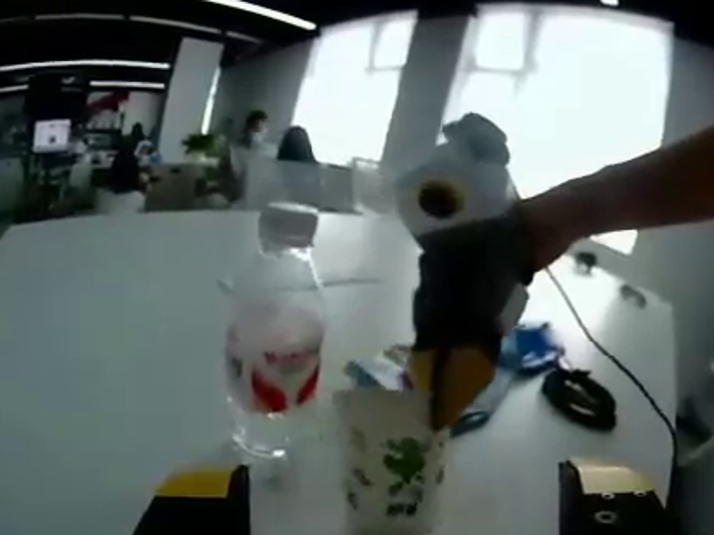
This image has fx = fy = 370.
The point at (331, 115) is how far from the camera?
=> 3.90 meters
what is distance of the point at (545, 318) to the camera
=> 0.67 meters
Which has the lower depth value, the point at (538, 143) or the point at (363, 21)?
=> the point at (538, 143)
